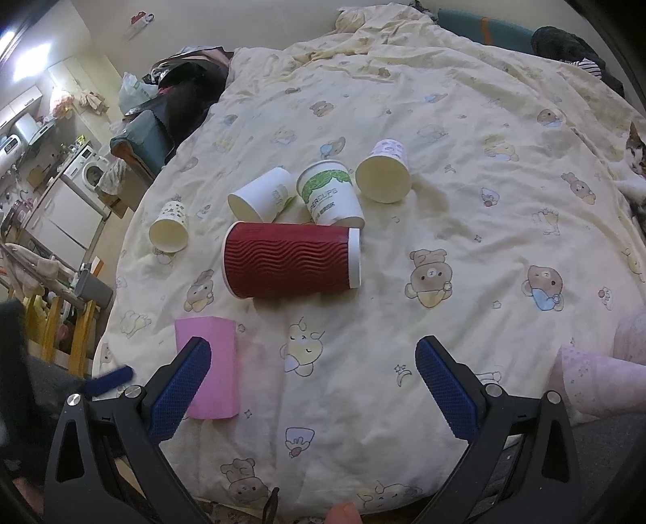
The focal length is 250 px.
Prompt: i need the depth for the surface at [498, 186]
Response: 0.250m

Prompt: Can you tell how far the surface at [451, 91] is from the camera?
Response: 0.385m

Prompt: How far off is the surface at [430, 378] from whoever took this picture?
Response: 0.091m

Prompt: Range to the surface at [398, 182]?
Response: 0.275m

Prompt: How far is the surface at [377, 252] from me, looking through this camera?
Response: 0.270m

